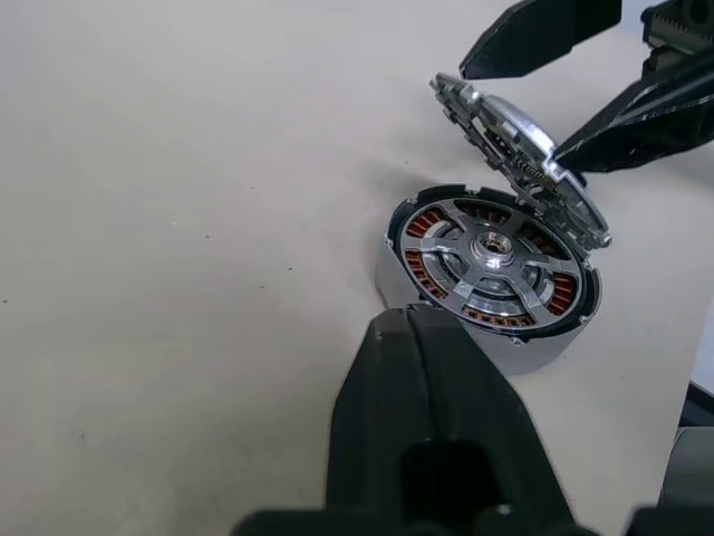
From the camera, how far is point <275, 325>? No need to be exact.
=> 137 millimetres
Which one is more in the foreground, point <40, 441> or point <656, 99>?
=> point <40, 441>
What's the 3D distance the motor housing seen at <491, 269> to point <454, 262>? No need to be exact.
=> 13 millimetres
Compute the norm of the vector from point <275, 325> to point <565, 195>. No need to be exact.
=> 106 millimetres
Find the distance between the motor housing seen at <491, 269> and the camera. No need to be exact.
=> 151 millimetres
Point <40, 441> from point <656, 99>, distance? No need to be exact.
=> 192 millimetres
